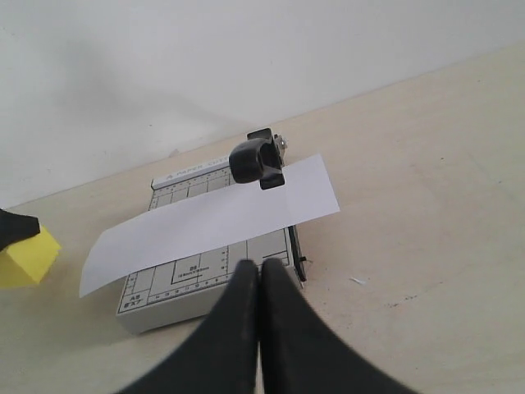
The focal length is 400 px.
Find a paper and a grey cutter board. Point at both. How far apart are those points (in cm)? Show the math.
Paper: pixel (210, 221), depth ≈ 45.2 cm
Grey cutter board: pixel (174, 291), depth ≈ 38.3 cm
Difference across the image ≈ 6.4 cm
Depth difference = 45.2 − 38.3 = 6.9 cm
Distance = √(difference across the image² + depth difference²) = √(6.4² + 6.9²) = 9.4 cm
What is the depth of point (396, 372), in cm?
29.4
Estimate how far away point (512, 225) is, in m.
0.359
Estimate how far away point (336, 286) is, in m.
0.370
